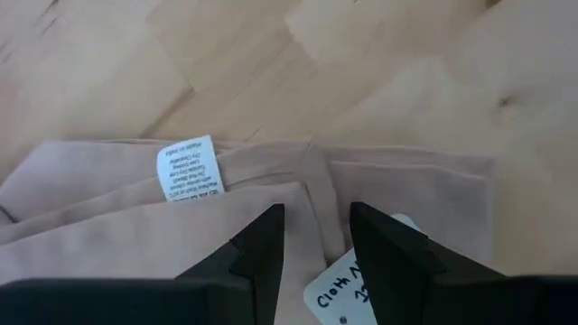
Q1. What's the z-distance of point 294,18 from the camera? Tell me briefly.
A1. Approximately 112 mm.

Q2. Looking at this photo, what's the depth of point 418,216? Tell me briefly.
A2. It's roughly 107 mm from the lens.

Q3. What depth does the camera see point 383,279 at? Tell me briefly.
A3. It's roughly 77 mm from the lens.

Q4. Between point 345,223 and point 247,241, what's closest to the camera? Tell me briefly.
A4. I'd say point 247,241.

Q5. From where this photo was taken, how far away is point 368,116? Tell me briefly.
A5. The depth is 108 mm.

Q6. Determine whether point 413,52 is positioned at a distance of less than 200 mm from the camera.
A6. Yes.

